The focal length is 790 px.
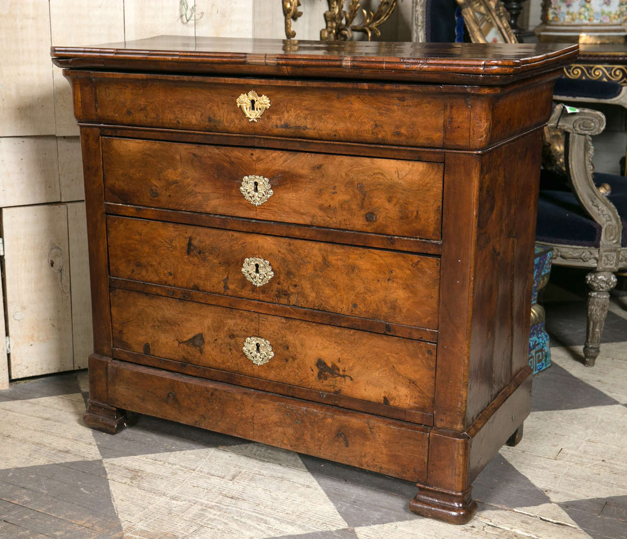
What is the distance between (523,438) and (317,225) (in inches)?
35.2

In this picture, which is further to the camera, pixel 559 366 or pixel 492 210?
pixel 559 366

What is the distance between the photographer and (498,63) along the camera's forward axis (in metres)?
1.48

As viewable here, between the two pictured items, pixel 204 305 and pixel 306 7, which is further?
pixel 306 7

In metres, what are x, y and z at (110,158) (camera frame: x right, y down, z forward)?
(-0.52, -0.29, 2.03)

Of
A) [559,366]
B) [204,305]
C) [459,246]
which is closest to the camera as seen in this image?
[459,246]

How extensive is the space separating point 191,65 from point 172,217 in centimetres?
39

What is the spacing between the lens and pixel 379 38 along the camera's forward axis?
3309mm

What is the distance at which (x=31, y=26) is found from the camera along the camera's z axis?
232 centimetres

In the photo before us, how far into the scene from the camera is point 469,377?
171 centimetres

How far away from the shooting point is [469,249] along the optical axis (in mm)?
1631

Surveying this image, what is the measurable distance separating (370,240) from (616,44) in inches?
95.4

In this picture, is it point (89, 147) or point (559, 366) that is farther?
point (559, 366)

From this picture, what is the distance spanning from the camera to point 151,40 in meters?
2.25

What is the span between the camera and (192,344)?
2.03 metres

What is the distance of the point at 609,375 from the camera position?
261 centimetres

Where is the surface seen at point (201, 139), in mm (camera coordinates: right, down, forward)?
(-267, -309, 1889)

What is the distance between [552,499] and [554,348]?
104 centimetres

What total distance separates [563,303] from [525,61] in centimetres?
195

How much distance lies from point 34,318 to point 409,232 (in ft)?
4.56

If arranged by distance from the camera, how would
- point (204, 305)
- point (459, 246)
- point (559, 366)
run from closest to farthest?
1. point (459, 246)
2. point (204, 305)
3. point (559, 366)

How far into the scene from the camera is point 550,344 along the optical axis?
2.88 meters

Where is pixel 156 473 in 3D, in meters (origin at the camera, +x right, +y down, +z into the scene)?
(-0.39, 0.51, 1.99)
